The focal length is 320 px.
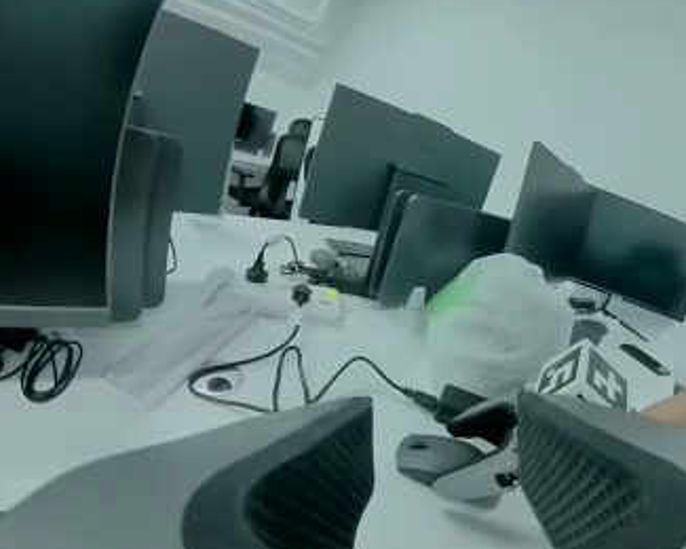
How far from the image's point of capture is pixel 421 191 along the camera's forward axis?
0.767m

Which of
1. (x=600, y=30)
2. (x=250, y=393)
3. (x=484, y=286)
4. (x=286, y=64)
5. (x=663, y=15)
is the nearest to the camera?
(x=250, y=393)

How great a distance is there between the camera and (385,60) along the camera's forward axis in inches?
93.06

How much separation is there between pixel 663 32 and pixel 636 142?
59.9 centimetres

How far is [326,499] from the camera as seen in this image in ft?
0.308

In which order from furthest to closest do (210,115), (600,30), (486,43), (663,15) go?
(486,43), (600,30), (663,15), (210,115)

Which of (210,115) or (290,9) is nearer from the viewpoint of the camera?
(210,115)

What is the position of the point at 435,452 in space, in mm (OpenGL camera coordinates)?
(85, -187, -302)

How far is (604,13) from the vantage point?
0.912 meters

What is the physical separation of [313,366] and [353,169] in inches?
18.58

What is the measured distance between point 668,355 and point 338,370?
1108 millimetres

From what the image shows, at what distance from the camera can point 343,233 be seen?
1173 mm

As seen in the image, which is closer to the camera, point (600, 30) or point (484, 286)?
point (484, 286)

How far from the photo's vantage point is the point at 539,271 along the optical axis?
0.468 m

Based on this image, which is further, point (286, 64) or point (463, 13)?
point (286, 64)

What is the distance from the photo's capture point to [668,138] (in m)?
0.765

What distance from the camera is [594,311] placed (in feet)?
3.107

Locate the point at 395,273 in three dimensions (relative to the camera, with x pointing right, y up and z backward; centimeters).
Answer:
(10.2, 0.1, -63.1)

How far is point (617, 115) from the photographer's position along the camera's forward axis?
0.941m

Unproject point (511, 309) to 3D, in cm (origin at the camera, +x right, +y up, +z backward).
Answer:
(24.3, -5.7, -42.2)

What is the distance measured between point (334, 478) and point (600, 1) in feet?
6.884

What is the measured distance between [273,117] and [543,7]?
8.544 ft

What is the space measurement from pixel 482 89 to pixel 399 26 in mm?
1270
